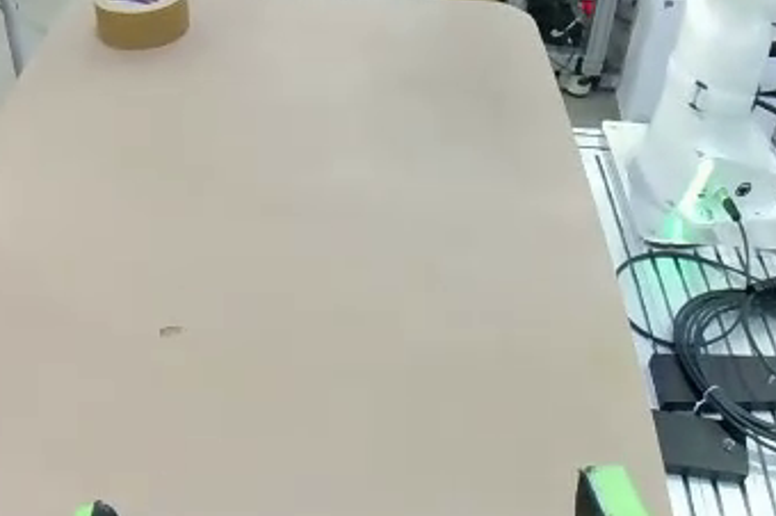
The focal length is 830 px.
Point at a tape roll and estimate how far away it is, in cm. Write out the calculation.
Location: (144, 10)
Endpoints: (97, 14), (188, 14)
Size in the image = 188 - 97 = 91 px
Real size ≈ 10.5 cm
Distance = focal length * real size / size in the image = 830 * 10.5 / 91 = 95.8 cm
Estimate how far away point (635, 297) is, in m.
0.839
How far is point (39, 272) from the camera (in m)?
0.653
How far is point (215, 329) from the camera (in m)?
0.609
